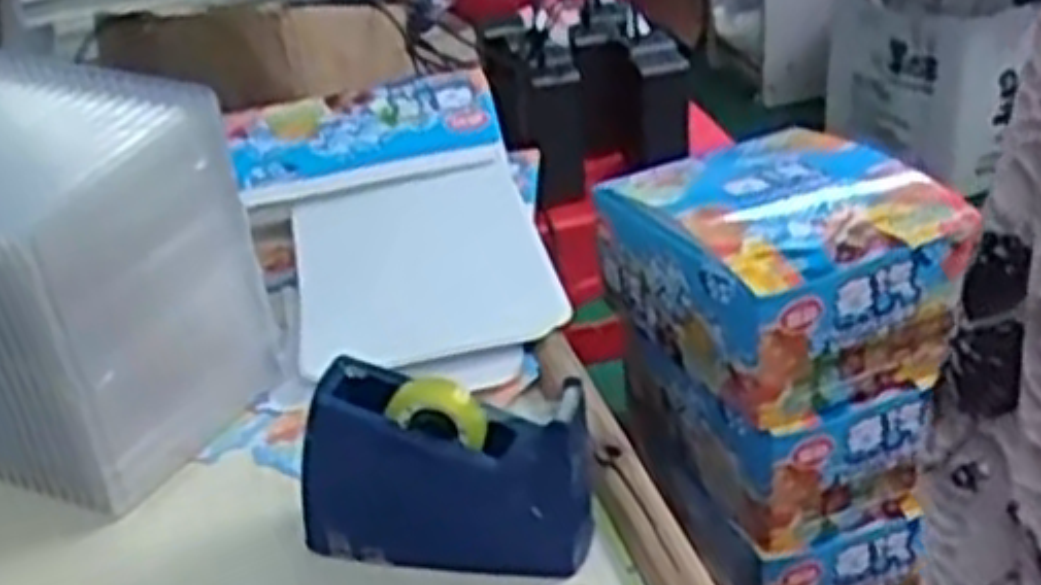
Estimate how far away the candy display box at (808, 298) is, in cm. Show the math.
Endpoints: (598, 239), (976, 239)
Physical size ≈ 23.2 cm
Apparent size = 976 − 598 = 378 px
Focal length ≈ 1360 px
Distance from the camera = focal length × physical size / apparent size = 1360 × 23.2 / 378 = 83.5 cm
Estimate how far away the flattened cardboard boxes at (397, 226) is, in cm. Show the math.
Endpoints: (380, 86), (449, 360)
Physical size ≈ 19.4 cm
Apparent size = √((449 − 380)² + (360 − 86)²) = 283 px
Distance from the camera = focal length × physical size / apparent size = 1360 × 19.4 / 283 = 93.2 cm
